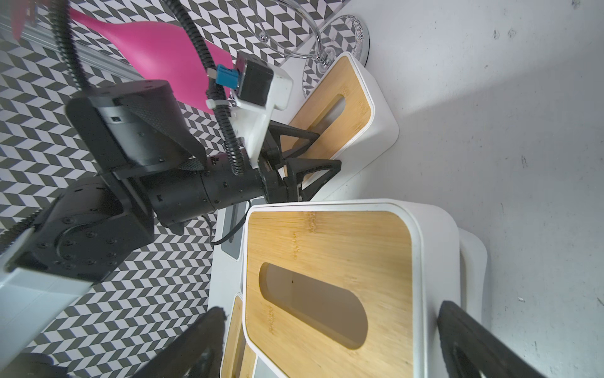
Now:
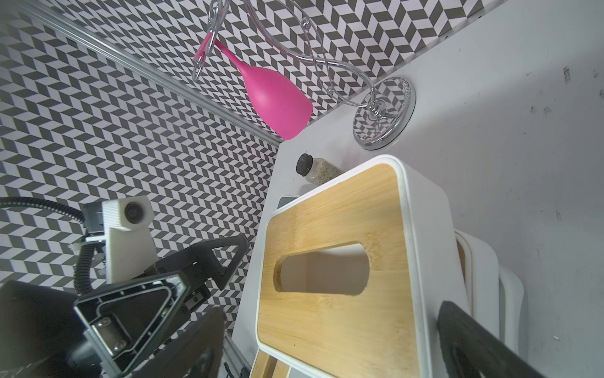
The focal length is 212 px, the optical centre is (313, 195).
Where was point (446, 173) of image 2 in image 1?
[402, 126]
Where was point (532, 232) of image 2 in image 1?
[495, 185]
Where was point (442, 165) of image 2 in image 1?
[398, 117]
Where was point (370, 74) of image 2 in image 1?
[316, 16]
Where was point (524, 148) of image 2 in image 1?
[486, 85]
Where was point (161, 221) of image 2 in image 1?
hidden
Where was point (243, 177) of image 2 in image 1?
hidden
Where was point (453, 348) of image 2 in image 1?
on the gripper
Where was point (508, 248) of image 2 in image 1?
[471, 205]
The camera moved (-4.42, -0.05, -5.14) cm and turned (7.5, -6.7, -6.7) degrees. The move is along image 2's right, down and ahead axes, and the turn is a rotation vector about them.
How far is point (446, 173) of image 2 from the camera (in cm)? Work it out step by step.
In image 1: (402, 126)
Lens distortion: small
With the camera's turn undone = (402, 126) rotated by (-7.5, 6.7, 6.7) degrees = (436, 165)
Disparity in x = 436 - 446 = -10 px
Pixels from centre = 436 - 313 = 123 px
Depth = (focal length * move right - pixels from centre * move ahead) / disparity = (212 * (-4.42) - 123 * (-5.14)) / (-10) = (-937.04 - (-632.22)) / (-10) = -304.82 / (-10) = 30.5 cm
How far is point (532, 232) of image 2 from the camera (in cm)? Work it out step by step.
In image 1: (495, 185)
Lens distortion: small
With the camera's turn undone = (495, 185) rotated by (-7.5, 6.7, 6.7) degrees = (543, 239)
Disparity in x = 543 - 532 = 11 px
Pixels from centre = 543 - 313 = 230 px
Depth = (focal length * move right - pixels from centre * move ahead) / disparity = (212 * (-4.42) - 230 * (-5.14)) / 11 = (-937.04 - (-1182.2)) / 11 = 245.16 / 11 = 22.3 cm
